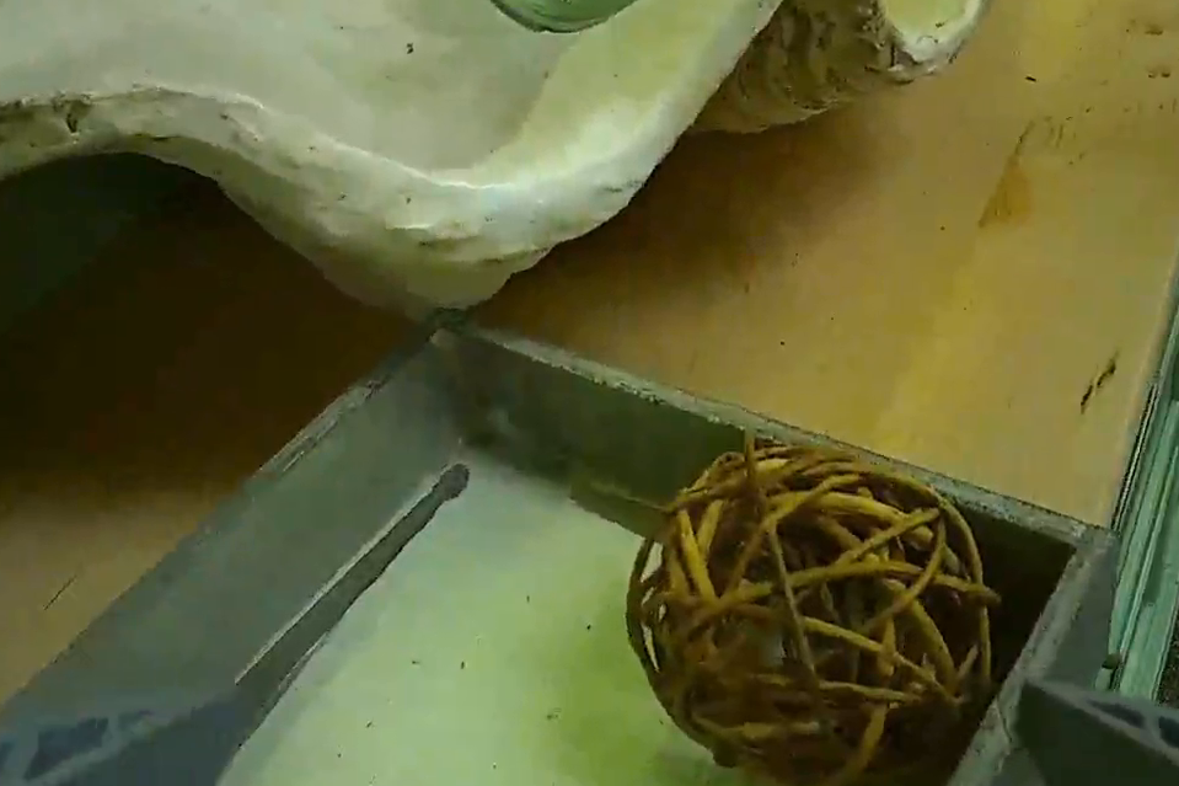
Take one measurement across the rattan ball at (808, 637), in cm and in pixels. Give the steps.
Physical span ~ 7.0 cm
Endpoints: (761, 776), (868, 462)
Span in the image = sqrt((868 - 761)**2 + (776 - 462)**2) = 332 px
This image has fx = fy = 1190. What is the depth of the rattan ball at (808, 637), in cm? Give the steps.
Distance from the camera = focal length * physical span / span in the image = 1190 * 7.0 / 332 = 25.1 cm
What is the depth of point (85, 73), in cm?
35.1
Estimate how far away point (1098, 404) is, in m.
0.350
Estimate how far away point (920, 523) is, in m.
0.241
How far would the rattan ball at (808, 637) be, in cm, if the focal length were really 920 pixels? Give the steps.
Distance from the camera = focal length * physical span / span in the image = 920 * 7.0 / 332 = 19.4 cm
